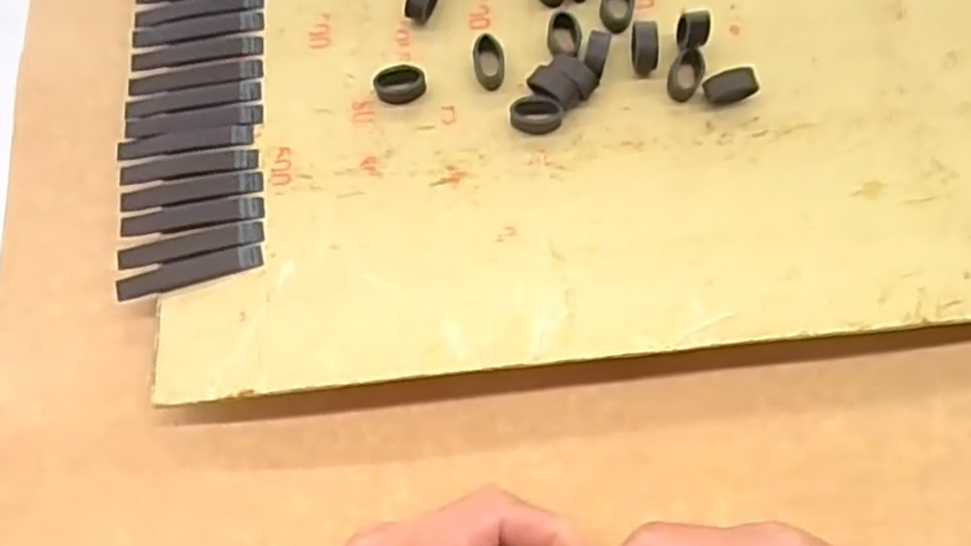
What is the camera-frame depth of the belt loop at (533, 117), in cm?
32.0
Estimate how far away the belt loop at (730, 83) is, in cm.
32.4
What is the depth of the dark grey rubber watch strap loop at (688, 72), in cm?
32.6
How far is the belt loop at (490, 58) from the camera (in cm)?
32.9
